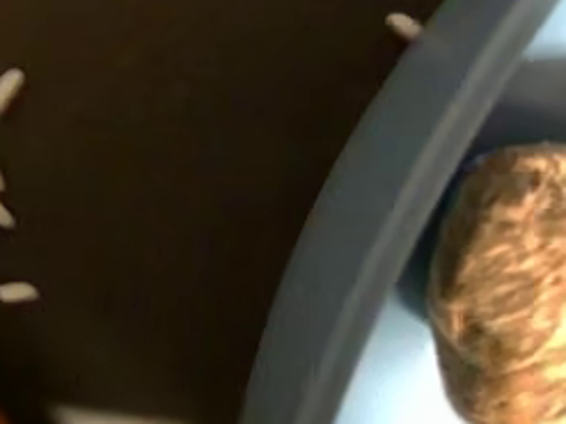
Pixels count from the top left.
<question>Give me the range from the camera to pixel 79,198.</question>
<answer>Approximately 9.2 cm</answer>
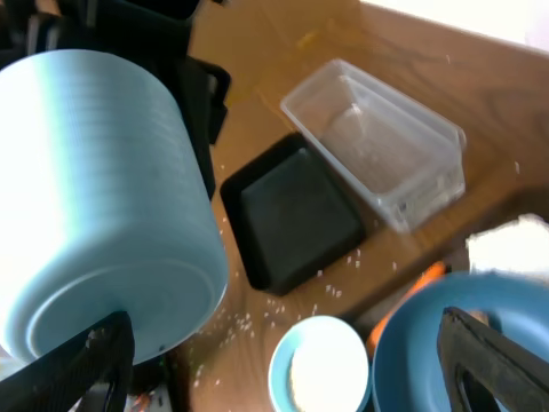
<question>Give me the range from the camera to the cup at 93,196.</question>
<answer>Approximately 9.0 cm</answer>
